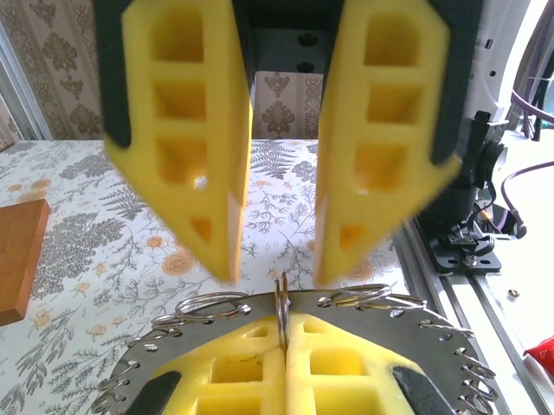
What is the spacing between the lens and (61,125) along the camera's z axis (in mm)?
744

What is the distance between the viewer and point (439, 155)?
67 mm

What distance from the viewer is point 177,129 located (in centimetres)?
6.6

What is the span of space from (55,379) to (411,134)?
0.345m

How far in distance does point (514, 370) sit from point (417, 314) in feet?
0.794

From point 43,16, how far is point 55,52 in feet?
0.197

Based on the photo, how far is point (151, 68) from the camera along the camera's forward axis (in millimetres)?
64

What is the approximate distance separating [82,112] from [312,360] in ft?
2.682

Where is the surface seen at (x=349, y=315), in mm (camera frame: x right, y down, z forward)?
(24, 36, 114)

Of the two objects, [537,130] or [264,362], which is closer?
[264,362]

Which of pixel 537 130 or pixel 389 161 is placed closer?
pixel 389 161

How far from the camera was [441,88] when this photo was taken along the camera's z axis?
0.065 meters

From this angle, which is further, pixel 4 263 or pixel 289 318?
pixel 4 263

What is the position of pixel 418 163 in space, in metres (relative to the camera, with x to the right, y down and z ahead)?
(0.028, -0.009, 0.068)

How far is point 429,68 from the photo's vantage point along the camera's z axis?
0.210ft

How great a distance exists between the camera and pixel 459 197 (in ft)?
1.262

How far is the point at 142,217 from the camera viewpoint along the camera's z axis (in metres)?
0.468

